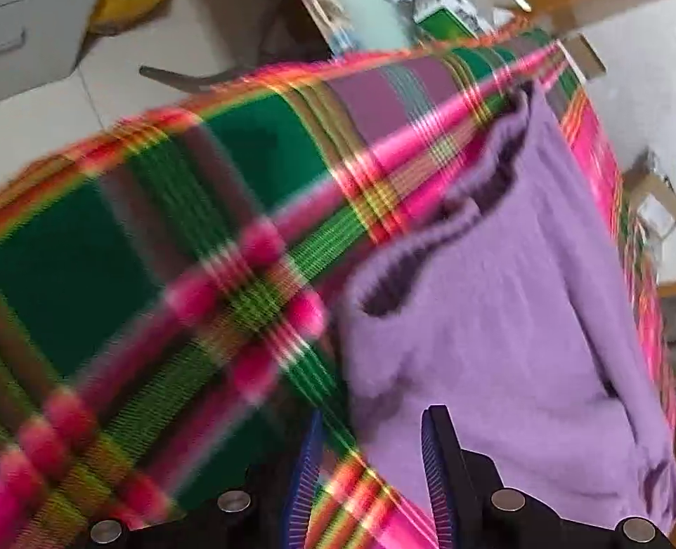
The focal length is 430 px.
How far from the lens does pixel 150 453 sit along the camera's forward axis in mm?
94

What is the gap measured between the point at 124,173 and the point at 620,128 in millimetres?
1525

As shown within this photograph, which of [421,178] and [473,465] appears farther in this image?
[421,178]

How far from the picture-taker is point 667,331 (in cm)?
156.0

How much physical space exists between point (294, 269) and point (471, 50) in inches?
9.82

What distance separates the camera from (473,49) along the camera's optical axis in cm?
28.5

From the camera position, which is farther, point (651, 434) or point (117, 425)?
point (651, 434)

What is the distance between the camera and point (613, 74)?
1101mm

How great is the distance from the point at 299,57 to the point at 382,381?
723mm

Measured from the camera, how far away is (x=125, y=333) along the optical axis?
0.320 ft

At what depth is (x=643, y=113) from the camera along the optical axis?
109.5 cm

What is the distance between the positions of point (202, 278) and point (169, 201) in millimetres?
23

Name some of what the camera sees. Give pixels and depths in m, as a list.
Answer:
- plaid cloth [112, 259]: 0.099 m

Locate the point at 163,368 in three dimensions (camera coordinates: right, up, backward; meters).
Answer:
(-0.045, -0.023, -0.102)

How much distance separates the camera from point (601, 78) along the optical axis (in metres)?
1.134

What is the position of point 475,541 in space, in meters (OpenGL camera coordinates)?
(0.024, -0.049, -0.065)

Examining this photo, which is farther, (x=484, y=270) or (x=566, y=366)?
(x=566, y=366)

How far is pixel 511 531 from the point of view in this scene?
64 millimetres
